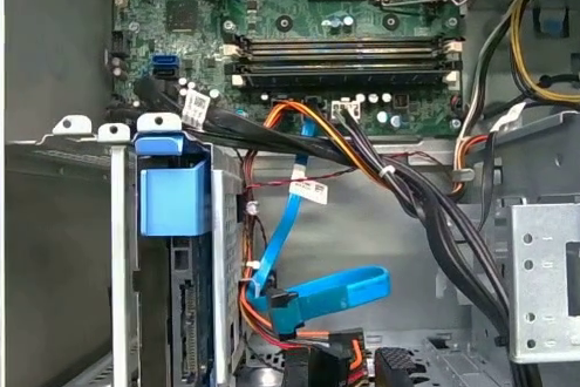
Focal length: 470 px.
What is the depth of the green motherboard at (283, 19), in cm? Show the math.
Real size: about 24.1 cm
Edge pixels: (115, 19), (459, 19)
Apparent size = 459 - 115 = 344 px
Depth = focal length * real size / apparent size = 470 * 24.1 / 344 = 32.9 cm
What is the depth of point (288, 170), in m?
0.33
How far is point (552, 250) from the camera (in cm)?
17.8
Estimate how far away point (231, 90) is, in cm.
32.3
